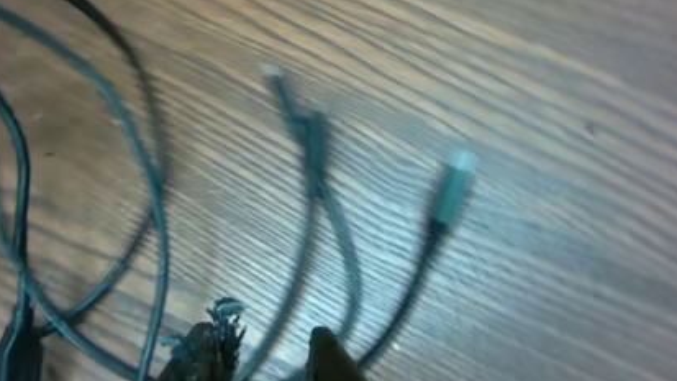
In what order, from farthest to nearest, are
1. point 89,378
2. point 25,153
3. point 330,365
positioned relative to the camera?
point 25,153
point 89,378
point 330,365

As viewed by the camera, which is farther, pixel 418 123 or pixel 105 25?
pixel 105 25

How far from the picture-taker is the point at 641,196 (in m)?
0.220

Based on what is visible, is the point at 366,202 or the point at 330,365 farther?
the point at 366,202

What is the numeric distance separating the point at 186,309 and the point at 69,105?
0.380ft

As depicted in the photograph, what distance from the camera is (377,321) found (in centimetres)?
21.3

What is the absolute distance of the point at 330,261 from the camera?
21.9cm

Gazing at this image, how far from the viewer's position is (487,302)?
21.3 cm

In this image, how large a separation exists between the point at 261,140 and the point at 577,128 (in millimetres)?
131

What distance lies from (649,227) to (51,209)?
249 mm

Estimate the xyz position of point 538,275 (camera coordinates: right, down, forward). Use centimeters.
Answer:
(7.5, 3.2, 21.4)

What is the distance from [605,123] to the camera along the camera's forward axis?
228 millimetres

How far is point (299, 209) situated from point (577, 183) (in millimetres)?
111

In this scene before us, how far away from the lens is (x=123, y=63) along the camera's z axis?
0.248m

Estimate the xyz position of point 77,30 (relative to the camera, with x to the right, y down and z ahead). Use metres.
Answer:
(-0.134, -0.082, 0.254)

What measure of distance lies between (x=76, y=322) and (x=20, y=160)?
0.084 metres

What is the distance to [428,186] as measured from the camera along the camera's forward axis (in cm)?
22.5

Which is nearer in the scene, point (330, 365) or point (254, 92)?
point (330, 365)

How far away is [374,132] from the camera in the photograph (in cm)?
23.2

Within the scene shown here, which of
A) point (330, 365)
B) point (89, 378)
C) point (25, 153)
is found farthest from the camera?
point (25, 153)

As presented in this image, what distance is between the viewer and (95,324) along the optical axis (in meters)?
0.218

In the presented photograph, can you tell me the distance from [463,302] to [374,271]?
1.38 inches

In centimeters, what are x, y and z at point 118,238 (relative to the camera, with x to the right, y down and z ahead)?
(-9.7, 2.2, 22.6)
